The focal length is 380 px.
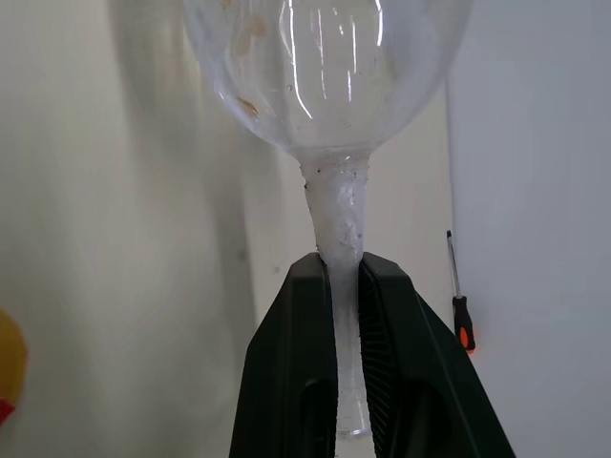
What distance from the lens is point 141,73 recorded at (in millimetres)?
114

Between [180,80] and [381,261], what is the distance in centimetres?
9.0

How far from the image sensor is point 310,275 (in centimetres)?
7.7

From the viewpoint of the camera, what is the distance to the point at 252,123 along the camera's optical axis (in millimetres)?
103

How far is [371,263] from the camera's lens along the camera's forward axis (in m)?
0.084

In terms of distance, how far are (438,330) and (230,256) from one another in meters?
0.088

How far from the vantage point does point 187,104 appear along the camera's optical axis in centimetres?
12.8

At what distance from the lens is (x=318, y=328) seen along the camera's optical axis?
6.6cm

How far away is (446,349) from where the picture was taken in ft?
0.210

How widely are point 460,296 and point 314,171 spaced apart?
57.9 centimetres

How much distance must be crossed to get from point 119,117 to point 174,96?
0.072ft

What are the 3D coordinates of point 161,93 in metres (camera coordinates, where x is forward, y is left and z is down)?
(0.120, 0.042, -0.042)

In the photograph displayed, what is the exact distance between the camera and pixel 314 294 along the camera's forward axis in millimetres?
72

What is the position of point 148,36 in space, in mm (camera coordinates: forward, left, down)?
(118, 46, -59)

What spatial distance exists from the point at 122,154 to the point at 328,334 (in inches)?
3.15

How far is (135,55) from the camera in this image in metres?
0.113

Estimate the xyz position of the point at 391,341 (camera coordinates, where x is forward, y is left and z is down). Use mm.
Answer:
(64, -16, 19)
